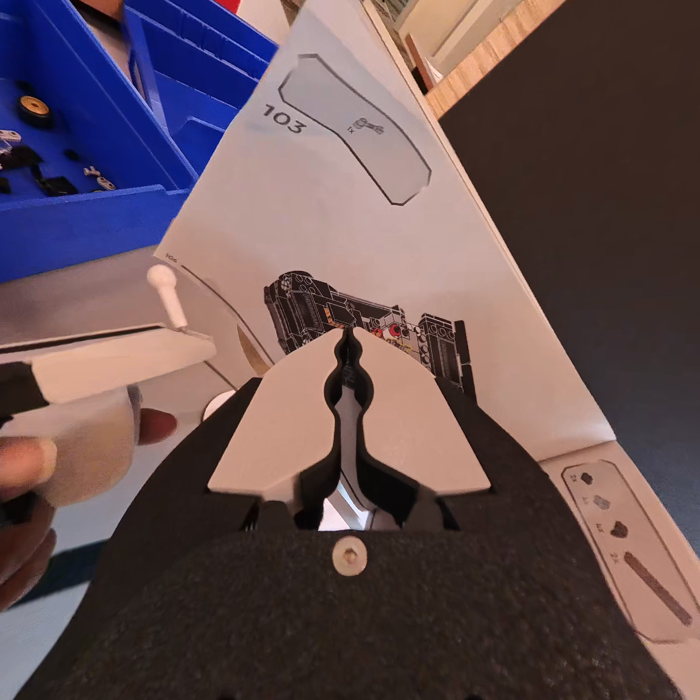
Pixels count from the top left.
the black mat located at [606, 227] z-depth - 0.11 meters
depth of the surface at [255, 242] - 0.13 meters
depth to the blue divided bin located at [94, 212] - 0.21 meters
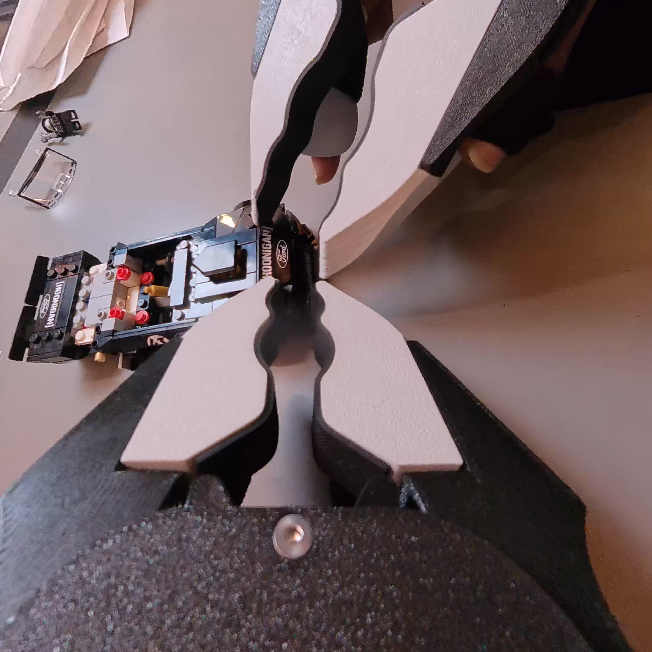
the surface at [267, 54] z-depth - 0.11 meters
depth of the surface at [570, 287] - 0.15 meters
depth to the surface at [394, 152] - 0.10 meters
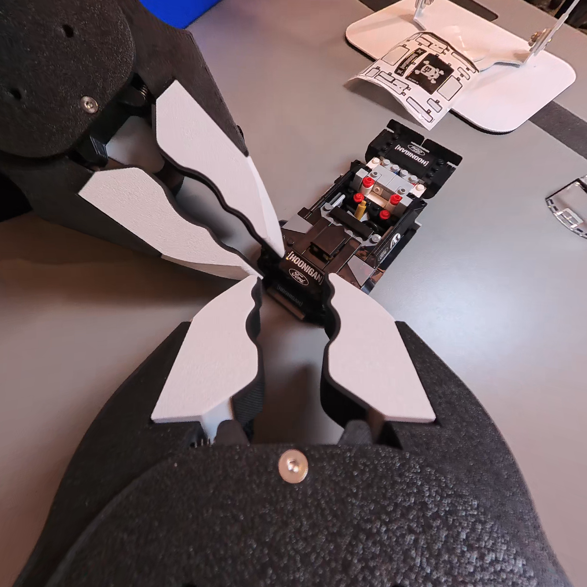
the half-built black lego car located at [374, 209] z-depth - 0.18 meters
depth of the sticker sheet located at [413, 73] - 0.25 meters
depth to the surface at [344, 171] - 0.22 meters
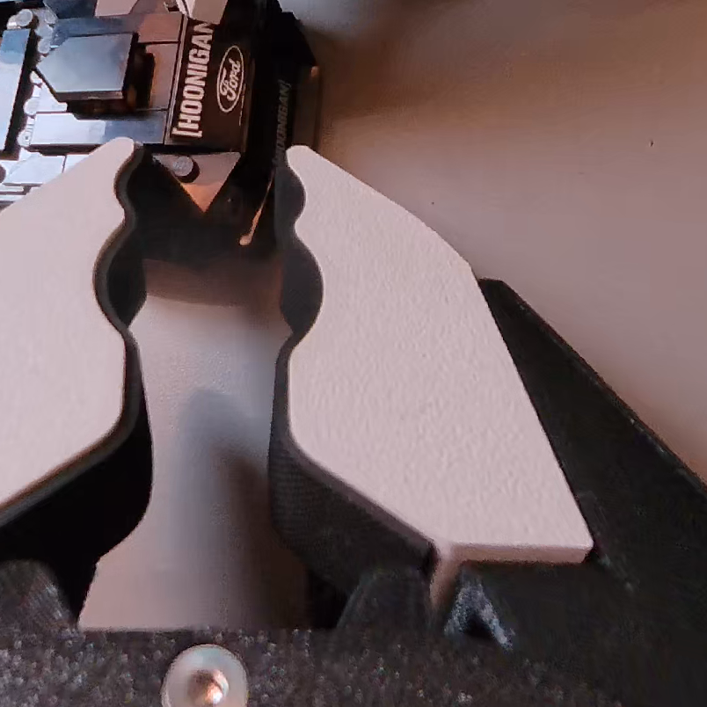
the surface at [430, 417] z-depth - 0.08 meters
depth of the grey table located at [654, 183] - 0.15 meters
depth to the surface at [155, 147] - 0.13 meters
